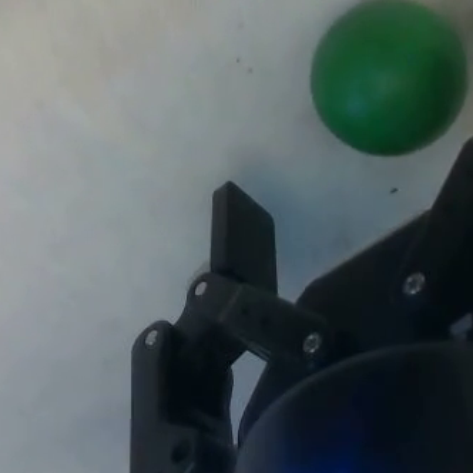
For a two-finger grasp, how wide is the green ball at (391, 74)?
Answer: The green ball at (391, 74): about 4.3 cm.
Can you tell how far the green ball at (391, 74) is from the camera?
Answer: That's 22.7 cm.
